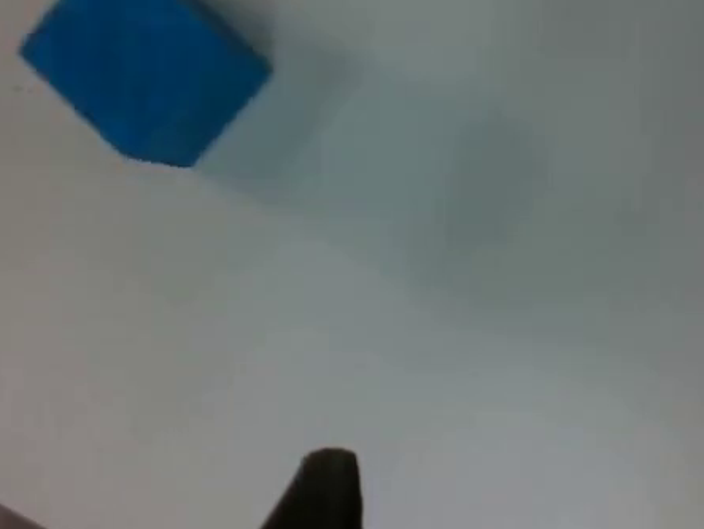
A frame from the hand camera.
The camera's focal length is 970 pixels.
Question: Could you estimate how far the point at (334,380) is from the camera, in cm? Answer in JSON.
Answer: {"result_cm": 34.0}

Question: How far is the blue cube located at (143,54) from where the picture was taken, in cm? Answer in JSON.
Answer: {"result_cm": 30.1}

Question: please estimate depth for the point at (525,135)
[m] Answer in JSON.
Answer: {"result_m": 0.323}

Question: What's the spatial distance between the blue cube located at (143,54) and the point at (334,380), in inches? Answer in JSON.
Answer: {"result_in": 5.0}

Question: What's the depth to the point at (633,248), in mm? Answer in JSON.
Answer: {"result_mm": 315}

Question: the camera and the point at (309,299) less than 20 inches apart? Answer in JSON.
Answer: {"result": true}

